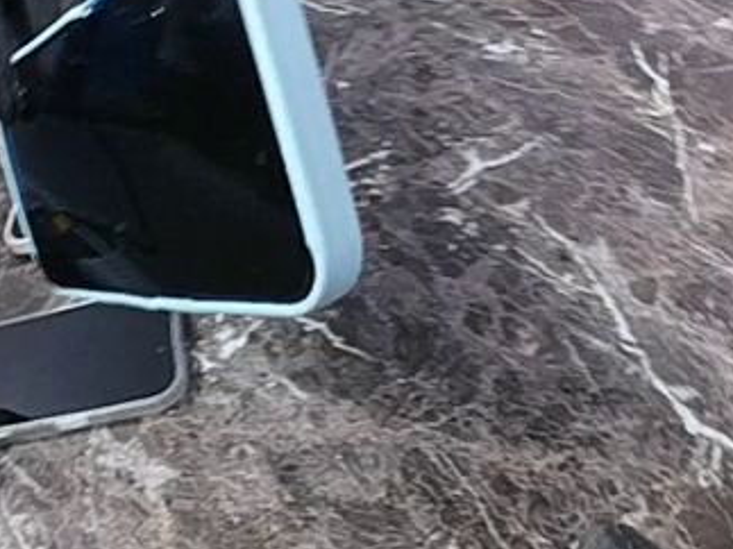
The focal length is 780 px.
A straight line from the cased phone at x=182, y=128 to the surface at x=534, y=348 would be 24 cm long.
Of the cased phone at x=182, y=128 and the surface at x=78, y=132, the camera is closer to the cased phone at x=182, y=128.
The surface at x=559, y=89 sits 48 cm from the camera.
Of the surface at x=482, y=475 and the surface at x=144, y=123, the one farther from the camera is the surface at x=482, y=475.
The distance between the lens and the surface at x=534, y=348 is 36 cm.
